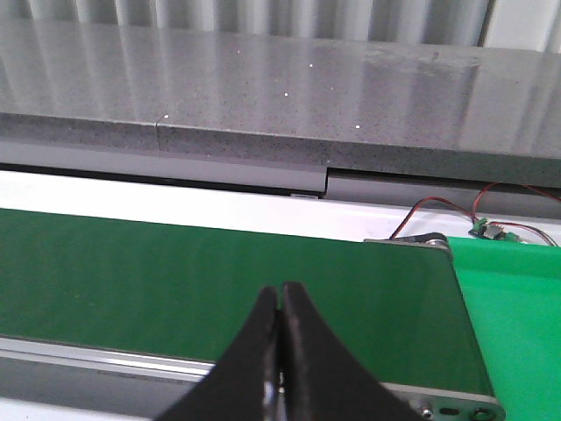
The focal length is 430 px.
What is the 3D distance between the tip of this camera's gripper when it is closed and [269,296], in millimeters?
16

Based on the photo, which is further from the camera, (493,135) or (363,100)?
(363,100)

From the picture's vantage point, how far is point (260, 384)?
70 millimetres

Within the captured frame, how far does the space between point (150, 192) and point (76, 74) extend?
0.947 ft

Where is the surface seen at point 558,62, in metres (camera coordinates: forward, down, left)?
(0.905, -0.286, -0.585)

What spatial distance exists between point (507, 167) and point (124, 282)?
0.44 metres

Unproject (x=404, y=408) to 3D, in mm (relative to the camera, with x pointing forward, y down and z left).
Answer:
(63, 30, -18)

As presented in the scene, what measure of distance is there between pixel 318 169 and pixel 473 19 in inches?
24.58

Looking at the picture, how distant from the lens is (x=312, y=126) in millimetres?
568

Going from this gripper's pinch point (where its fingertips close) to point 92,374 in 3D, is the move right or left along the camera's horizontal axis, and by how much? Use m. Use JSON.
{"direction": "left", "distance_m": 0.132}

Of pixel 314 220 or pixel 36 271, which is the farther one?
pixel 314 220

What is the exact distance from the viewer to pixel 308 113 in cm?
60.9

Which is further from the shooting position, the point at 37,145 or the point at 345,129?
the point at 37,145

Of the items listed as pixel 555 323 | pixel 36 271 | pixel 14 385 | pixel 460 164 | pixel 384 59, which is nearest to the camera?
pixel 14 385

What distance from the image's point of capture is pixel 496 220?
0.56m

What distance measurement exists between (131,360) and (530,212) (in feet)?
1.70

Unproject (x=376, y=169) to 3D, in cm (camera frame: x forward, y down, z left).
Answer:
(54.4, -3.9, -12.4)

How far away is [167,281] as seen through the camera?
35.0cm

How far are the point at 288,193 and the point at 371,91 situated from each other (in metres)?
0.24

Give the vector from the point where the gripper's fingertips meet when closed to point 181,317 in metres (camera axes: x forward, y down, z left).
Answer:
(0.201, 0.054, 0.074)

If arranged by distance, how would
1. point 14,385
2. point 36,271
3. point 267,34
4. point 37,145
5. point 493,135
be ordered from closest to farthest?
point 14,385 < point 36,271 < point 493,135 < point 37,145 < point 267,34

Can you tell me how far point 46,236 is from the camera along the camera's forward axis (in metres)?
0.40

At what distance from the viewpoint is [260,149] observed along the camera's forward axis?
55.3 cm

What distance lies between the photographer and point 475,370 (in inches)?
11.18

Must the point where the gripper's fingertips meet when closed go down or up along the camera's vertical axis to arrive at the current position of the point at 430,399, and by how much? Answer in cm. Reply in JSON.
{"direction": "down", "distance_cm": 9.1}

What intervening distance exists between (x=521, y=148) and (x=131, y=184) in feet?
1.67

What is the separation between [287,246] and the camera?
15.40 inches
